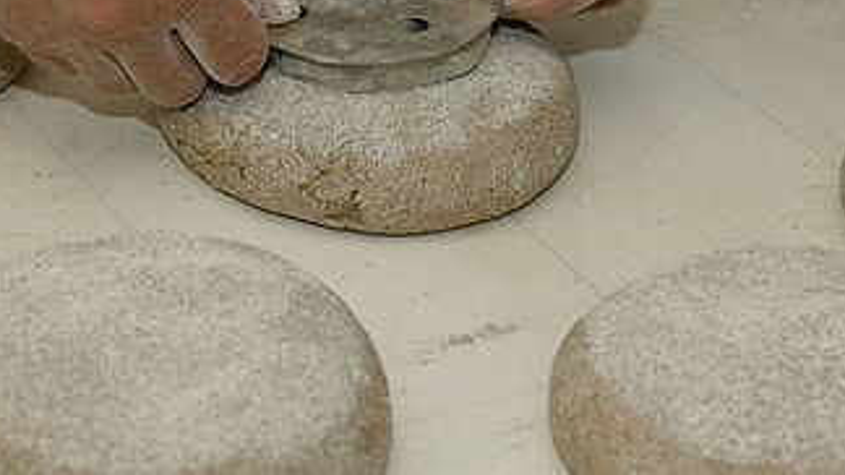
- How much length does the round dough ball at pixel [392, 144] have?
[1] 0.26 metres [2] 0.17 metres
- [2]
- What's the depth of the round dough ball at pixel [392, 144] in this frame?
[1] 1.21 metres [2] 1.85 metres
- [1]
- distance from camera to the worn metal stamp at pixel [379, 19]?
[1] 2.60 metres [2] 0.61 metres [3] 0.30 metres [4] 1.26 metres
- [4]
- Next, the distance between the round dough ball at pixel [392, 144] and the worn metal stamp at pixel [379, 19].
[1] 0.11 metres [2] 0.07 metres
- [2]
